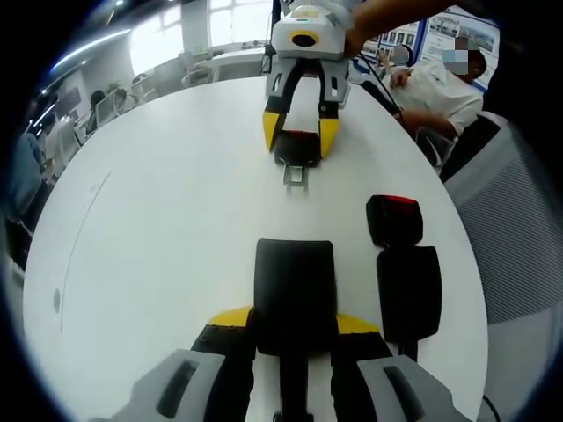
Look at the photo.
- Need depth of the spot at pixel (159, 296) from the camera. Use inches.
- 4.9 inches.
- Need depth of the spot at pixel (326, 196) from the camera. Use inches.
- 7.3 inches.
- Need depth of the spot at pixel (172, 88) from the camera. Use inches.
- 63.5 inches.
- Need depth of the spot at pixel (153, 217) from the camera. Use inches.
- 6.5 inches.
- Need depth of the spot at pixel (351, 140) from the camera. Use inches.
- 9.7 inches.
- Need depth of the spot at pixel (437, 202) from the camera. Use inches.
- 7.5 inches.
